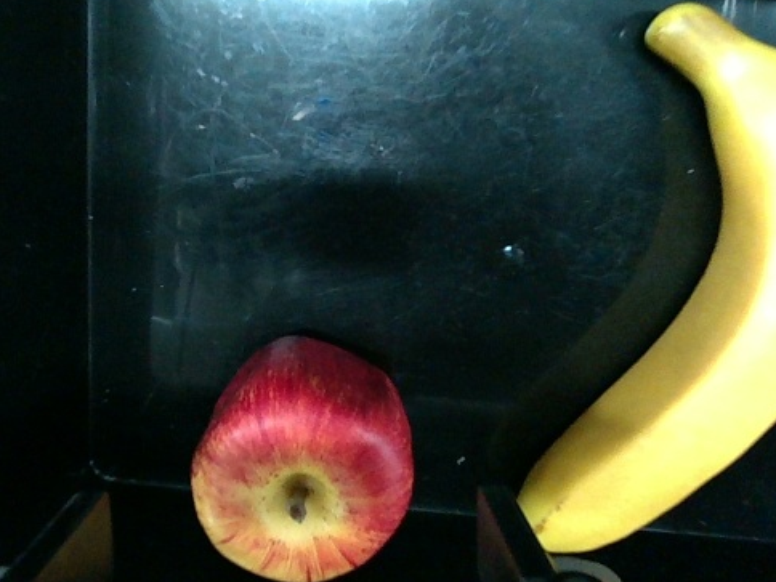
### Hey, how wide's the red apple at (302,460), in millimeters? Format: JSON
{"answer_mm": 63}

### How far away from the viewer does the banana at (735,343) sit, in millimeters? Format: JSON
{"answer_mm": 192}

